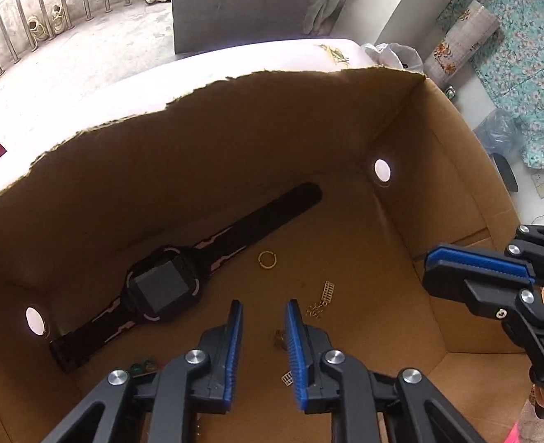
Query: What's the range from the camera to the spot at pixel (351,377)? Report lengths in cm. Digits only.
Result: 6.2
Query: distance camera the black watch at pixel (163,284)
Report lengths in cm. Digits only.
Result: 13.5
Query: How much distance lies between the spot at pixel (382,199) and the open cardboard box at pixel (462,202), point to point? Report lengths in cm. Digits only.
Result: 8.1
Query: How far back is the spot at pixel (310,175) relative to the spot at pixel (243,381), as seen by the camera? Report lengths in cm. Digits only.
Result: 5.7
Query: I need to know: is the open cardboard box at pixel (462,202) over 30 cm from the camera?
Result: no
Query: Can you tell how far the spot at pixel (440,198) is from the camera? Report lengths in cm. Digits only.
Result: 15.7
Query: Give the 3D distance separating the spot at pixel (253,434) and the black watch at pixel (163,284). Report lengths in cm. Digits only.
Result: 11.7
